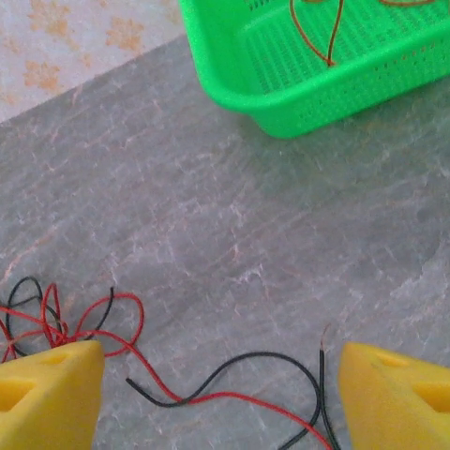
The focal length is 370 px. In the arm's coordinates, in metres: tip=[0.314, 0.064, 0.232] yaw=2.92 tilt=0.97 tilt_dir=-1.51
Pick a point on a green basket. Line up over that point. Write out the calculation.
Green basket: at (258, 69)
Going straight down, the gripper lands at: (332, 387)
Gap right in the picture: about -0.037 m
Gap up in the picture: about 0.339 m
Picture right, in the arm's axes = (cos(yaw), sin(yaw)) = (cos(2.92), sin(2.92)) = (-0.976, 0.220)
Picture up, in the arm's axes = (-sin(yaw), cos(yaw)) = (-0.220, -0.976)
Move = gap right * picture right + gap up * picture up = -0.037 * (-0.976, 0.220) + 0.339 * (-0.220, -0.976) = (-0.038, -0.339) m
New position = tip + move = (0.314, 0.064) + (-0.038, -0.339) = (0.276, -0.275) m
Distance to move = sqrt((-0.038)^2 + (-0.339)^2) = 0.341 m
Lined up to begin with (within 0.02 m)? 0.341 >= 0.02, so no
